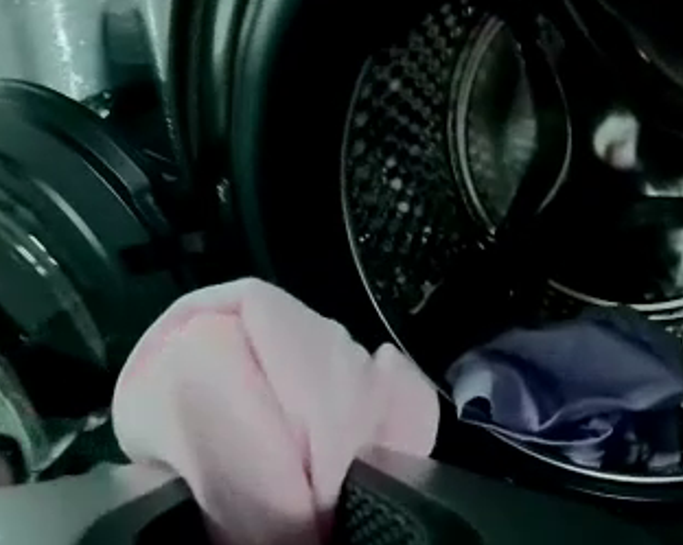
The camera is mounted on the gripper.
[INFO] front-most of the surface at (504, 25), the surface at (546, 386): surface at (546, 386)
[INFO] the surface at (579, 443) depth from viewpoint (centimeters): 22.3
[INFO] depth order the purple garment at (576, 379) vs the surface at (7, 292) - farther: purple garment at (576, 379)
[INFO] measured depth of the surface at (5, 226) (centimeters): 17.6
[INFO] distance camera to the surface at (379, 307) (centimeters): 30.6
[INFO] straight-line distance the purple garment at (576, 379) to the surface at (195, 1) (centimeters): 36.5
